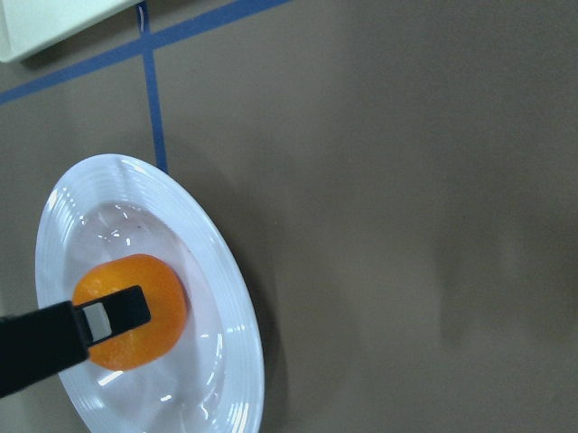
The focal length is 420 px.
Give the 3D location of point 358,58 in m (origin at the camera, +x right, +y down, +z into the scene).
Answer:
(0.032, -0.074, 0.197)

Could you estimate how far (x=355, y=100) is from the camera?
0.201 metres

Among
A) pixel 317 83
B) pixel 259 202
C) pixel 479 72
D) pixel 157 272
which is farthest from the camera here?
pixel 157 272

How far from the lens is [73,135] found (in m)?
0.333

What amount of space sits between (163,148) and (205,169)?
0.132 feet

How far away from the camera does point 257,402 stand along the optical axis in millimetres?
214

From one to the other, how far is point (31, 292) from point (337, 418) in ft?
1.119

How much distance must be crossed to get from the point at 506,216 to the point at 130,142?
243 mm

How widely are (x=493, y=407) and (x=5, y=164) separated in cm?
44.8

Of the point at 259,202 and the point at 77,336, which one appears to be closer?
the point at 77,336

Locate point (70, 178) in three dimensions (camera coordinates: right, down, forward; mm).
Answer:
(-148, -25, 281)

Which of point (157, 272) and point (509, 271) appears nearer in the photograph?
point (509, 271)

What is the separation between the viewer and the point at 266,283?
24.8 cm

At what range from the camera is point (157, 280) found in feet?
0.849

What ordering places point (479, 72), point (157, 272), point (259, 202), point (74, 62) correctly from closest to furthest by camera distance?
point (479, 72), point (259, 202), point (157, 272), point (74, 62)

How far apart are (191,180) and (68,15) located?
16.5 cm

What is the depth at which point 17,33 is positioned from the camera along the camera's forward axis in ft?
1.147

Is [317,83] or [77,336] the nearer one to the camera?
[77,336]

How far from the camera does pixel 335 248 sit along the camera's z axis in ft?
0.720

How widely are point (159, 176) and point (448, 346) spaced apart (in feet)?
0.565

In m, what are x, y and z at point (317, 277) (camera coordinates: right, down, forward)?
(0.015, 0.034, 0.228)

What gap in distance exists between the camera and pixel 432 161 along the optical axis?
18.6 centimetres

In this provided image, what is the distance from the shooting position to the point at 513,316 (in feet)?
0.582
